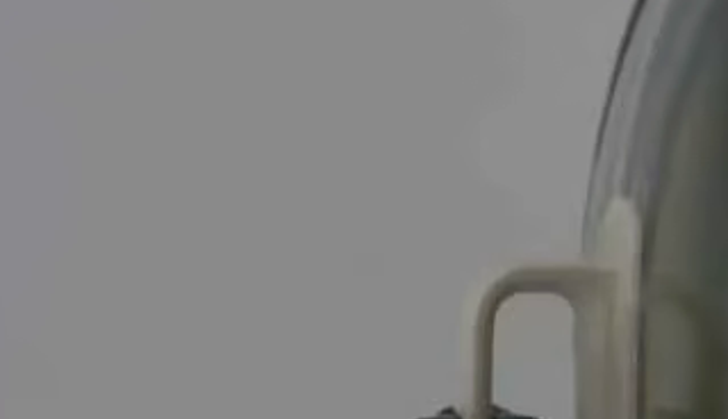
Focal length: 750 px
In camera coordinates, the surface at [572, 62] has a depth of 0.512m.
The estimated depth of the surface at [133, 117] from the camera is 0.527m.
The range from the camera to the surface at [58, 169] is 0.529m.
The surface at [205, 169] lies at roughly 0.523m from the camera.
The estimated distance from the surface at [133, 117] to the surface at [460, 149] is 0.222m.
